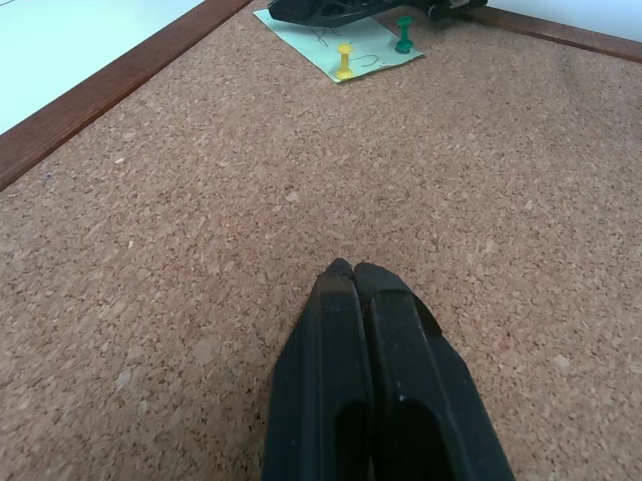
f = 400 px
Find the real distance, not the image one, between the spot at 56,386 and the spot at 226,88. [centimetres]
About 11.6 centimetres.
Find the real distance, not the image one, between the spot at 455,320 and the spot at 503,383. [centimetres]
About 1.8 centimetres.
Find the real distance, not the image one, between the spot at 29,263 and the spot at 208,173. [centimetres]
About 5.4 centimetres.
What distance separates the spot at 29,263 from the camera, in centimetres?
About 10.2 centimetres.
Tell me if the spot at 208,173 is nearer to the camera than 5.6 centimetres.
Nope.
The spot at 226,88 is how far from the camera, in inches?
About 6.0 inches.
